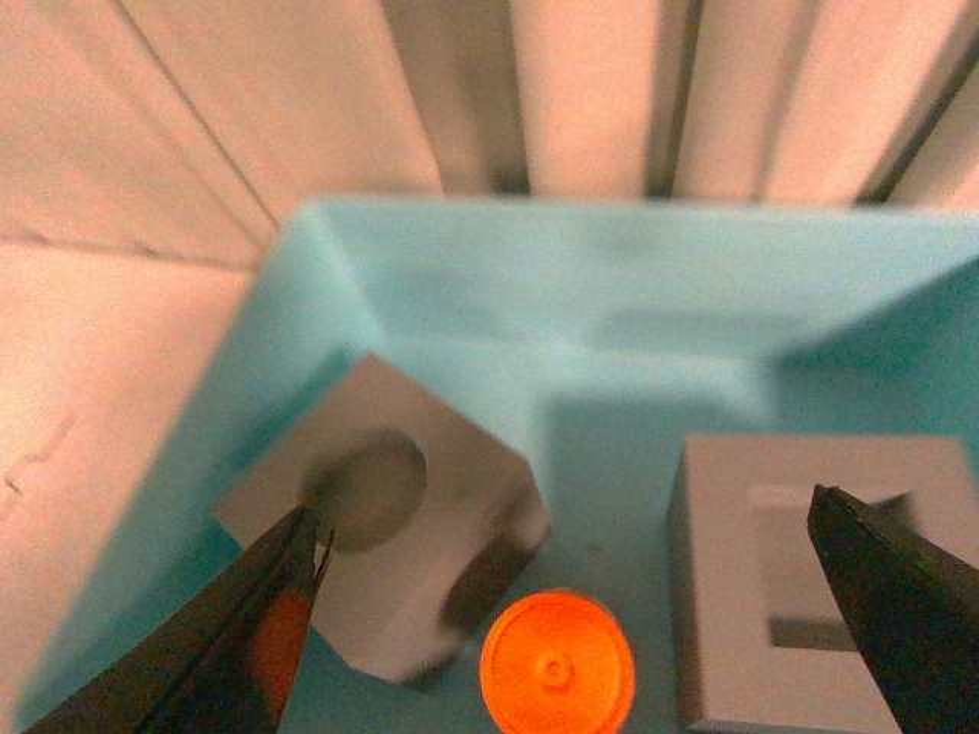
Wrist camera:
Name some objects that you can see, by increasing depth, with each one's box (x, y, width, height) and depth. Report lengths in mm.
1. orange cylinder: [480, 590, 155, 144], 177 mm
2. gray block with hole: [216, 355, 333, 333], 217 mm

